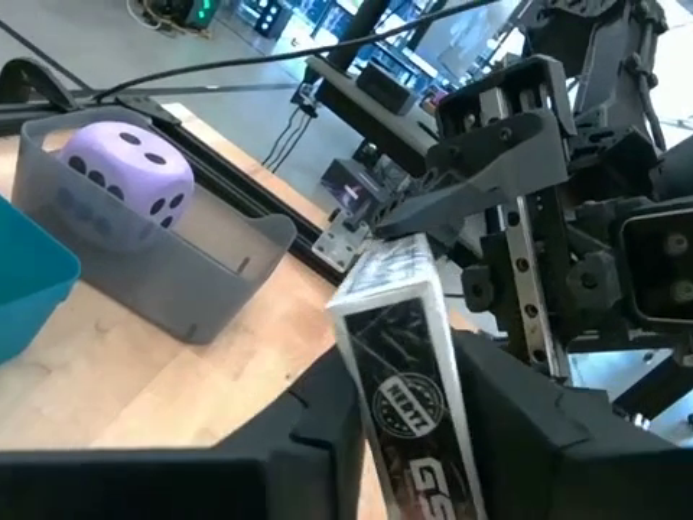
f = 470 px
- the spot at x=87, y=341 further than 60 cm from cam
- no
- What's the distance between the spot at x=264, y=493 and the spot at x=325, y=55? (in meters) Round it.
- Estimated: 1.02 m.
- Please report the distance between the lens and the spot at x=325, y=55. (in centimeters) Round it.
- I'd estimate 96 cm.
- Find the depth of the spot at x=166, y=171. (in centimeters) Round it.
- I'd estimate 38 cm.
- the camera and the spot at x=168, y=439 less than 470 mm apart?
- yes
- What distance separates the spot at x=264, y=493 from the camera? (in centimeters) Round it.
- I'd say 4 cm.
